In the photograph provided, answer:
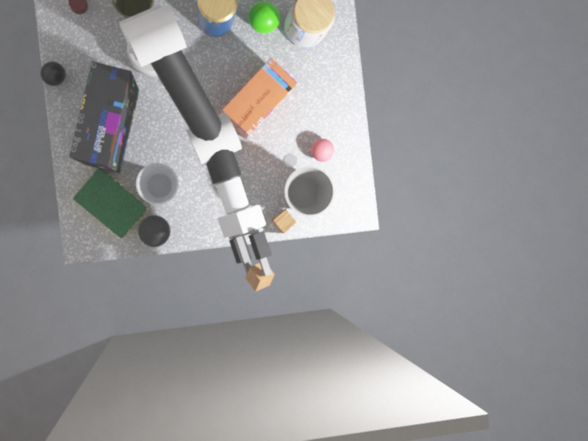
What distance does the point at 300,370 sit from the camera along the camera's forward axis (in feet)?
4.801

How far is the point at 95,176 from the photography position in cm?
142.8

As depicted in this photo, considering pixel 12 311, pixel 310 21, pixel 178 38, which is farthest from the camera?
pixel 12 311

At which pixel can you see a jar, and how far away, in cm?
(309, 22), 137.2 cm

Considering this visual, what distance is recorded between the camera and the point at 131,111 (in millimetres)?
1410

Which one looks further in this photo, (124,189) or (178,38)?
(124,189)

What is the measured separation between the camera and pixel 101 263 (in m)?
2.181

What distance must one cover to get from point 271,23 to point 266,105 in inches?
5.91

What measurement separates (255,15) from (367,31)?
889 mm

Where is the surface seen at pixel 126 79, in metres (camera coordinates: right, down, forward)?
(-0.259, -0.219, 1.256)

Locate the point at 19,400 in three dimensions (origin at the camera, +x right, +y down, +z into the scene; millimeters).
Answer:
(-728, 477, 2156)

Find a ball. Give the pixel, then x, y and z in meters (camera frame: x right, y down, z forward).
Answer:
[53, 73], at (-0.415, -0.253, 1.403)

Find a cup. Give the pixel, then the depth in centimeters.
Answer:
[309,191], 149.9 centimeters

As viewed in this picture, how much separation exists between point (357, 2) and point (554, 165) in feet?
2.398

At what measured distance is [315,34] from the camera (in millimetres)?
1392

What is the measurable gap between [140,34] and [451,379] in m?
1.520

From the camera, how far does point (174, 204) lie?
4.830ft

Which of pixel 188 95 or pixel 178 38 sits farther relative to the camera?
pixel 188 95

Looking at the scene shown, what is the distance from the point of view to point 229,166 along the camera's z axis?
4.350 ft

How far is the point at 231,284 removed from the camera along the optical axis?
2.225 m
